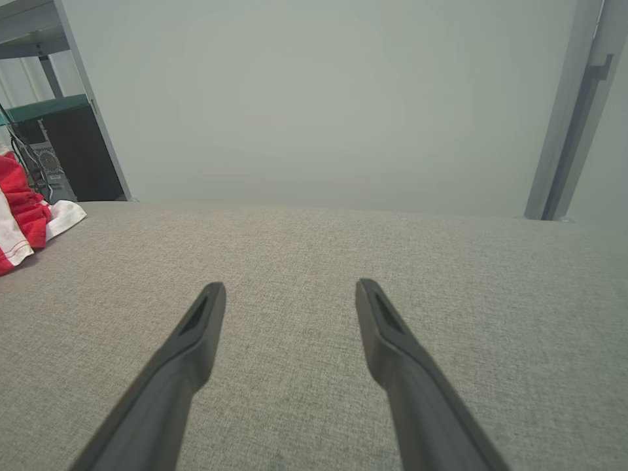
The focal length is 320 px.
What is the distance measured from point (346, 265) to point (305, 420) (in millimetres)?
140

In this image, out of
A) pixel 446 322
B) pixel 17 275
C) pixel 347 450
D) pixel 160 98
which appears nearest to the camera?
pixel 347 450

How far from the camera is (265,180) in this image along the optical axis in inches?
29.38

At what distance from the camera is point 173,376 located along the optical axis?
0.067m

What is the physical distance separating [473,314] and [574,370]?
0.056 meters

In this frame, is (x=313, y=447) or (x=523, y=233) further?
(x=523, y=233)

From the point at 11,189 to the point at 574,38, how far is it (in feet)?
2.533

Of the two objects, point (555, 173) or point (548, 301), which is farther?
point (555, 173)

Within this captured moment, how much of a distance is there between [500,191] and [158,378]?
67.7 centimetres

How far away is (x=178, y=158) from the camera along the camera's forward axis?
2.577ft

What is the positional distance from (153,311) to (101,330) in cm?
3.7

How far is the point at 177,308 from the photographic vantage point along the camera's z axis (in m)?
0.230

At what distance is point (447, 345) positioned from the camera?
18.8 centimetres

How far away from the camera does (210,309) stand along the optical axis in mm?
88

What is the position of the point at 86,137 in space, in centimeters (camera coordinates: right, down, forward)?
(-106.6, -46.4, 146.2)

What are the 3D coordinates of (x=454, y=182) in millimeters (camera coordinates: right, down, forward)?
(260, -96, 636)

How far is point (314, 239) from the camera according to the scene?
32.1 centimetres

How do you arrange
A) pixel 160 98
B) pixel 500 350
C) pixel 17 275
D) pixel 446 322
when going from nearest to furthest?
pixel 500 350 → pixel 446 322 → pixel 17 275 → pixel 160 98

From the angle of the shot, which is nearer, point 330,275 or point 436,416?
point 436,416

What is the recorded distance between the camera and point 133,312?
22.9 cm

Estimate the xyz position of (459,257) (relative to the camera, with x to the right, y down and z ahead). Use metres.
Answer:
(0.119, 0.019, 0.276)

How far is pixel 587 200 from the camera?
1.937ft

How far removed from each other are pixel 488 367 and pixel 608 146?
0.567m
